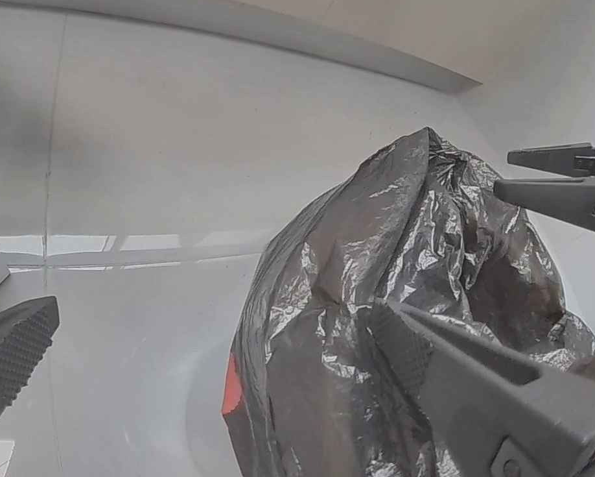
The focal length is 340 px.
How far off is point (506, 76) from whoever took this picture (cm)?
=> Approximately 100.3 centimeters
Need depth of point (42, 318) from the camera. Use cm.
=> Approximately 7.9 centimeters
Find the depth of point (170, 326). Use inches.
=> Approximately 13.1 inches
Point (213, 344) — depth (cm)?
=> Approximately 35.1 centimeters
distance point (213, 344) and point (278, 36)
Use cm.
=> Approximately 63.0 centimeters
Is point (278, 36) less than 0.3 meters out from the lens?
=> No
